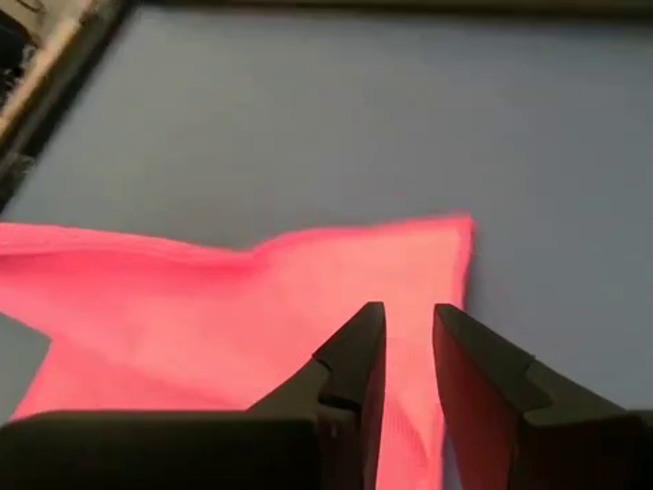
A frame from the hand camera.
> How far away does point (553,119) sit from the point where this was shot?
0.209 meters
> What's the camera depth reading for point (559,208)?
0.191 meters
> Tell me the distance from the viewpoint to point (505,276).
0.193 meters
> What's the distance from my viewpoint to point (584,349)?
0.166 meters
